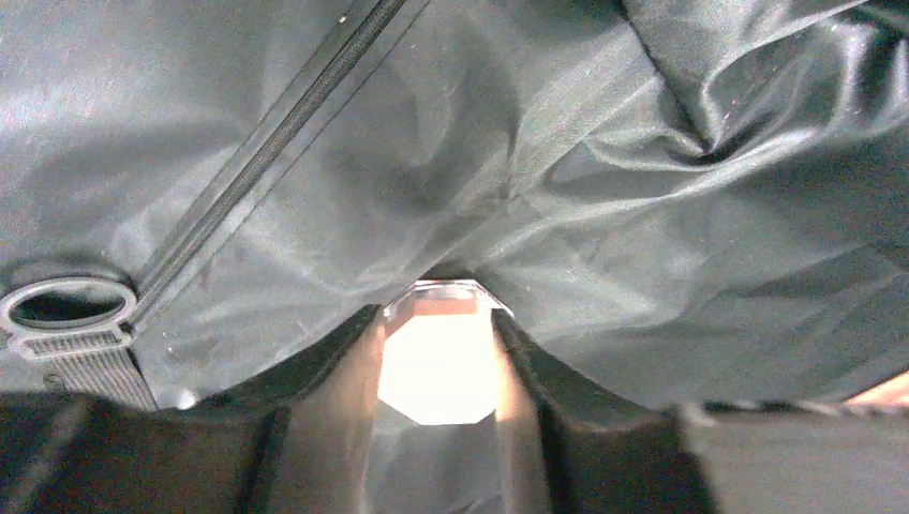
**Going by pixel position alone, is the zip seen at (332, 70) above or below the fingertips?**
above

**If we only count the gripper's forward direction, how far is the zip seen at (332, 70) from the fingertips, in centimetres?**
4.9 centimetres

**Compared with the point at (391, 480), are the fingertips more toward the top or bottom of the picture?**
top

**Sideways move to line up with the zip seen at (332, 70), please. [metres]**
0.031 metres to the left

